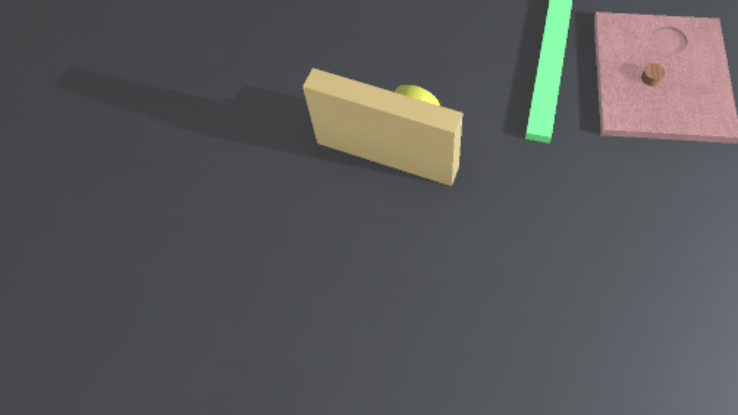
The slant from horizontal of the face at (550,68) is 0 degrees.
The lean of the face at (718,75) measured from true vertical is 90 degrees.
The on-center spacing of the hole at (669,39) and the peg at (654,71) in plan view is 62 millimetres.
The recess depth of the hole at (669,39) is 4 millimetres.
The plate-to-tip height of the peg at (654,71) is 13 millimetres.
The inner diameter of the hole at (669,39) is 40 millimetres.
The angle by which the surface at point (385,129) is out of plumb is 0 degrees.
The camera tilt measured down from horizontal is 64 degrees.
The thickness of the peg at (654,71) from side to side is 22 millimetres.
